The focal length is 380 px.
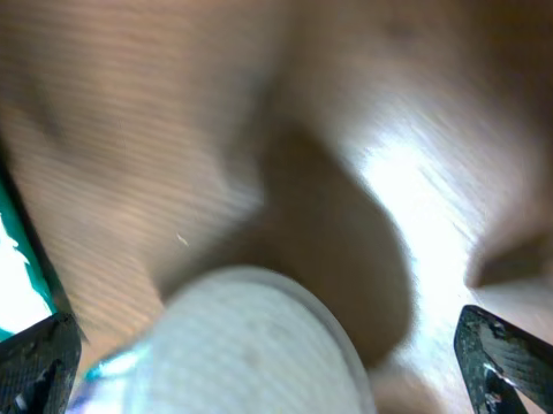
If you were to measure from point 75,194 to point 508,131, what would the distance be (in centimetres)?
16.2

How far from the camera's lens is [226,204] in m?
0.129

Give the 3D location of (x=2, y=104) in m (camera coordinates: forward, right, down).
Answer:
(0.156, -0.120, -0.045)

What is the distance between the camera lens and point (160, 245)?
153 mm

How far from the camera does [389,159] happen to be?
0.099 metres

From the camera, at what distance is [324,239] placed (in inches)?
4.67

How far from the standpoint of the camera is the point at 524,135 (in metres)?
0.085

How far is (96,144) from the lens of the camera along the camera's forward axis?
143 millimetres

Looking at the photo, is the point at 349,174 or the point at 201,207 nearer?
the point at 349,174

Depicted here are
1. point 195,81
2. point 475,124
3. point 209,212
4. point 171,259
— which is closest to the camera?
point 475,124

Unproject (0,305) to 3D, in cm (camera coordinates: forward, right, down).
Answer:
(21.0, -16.2, 5.8)

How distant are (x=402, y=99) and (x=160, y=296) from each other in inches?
5.19

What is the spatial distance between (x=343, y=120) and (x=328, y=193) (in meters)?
0.022

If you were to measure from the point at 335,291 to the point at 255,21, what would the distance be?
0.086 metres

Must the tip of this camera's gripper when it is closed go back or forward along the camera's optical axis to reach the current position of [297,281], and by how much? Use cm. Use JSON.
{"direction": "forward", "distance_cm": 3.6}

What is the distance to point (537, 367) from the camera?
70 millimetres

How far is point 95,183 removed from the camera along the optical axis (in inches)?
6.05

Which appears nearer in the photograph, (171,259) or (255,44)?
(255,44)

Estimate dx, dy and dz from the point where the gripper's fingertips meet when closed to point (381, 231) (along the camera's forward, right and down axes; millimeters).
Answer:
(14, 35, -27)

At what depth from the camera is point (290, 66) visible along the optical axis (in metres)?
0.099

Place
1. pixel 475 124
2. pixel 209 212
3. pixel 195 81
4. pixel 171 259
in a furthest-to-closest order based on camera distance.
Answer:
pixel 171 259
pixel 209 212
pixel 195 81
pixel 475 124

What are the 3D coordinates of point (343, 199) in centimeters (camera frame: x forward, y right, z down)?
(11.0, 1.9, -0.2)

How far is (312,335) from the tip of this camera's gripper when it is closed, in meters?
0.035

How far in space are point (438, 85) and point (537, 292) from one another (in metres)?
0.060

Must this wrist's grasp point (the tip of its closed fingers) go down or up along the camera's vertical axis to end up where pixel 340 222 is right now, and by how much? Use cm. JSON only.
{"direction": "up", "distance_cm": 3.0}

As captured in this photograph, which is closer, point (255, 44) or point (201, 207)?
point (255, 44)

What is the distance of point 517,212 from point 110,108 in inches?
5.12
